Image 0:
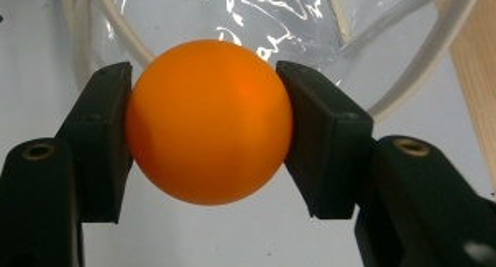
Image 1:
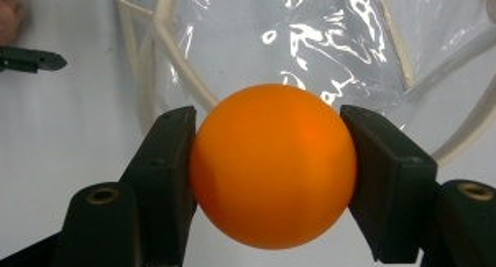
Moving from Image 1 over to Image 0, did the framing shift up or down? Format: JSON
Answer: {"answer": "down"}
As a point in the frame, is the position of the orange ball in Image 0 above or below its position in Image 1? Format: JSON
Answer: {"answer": "above"}
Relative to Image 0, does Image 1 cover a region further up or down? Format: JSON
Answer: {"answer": "up"}
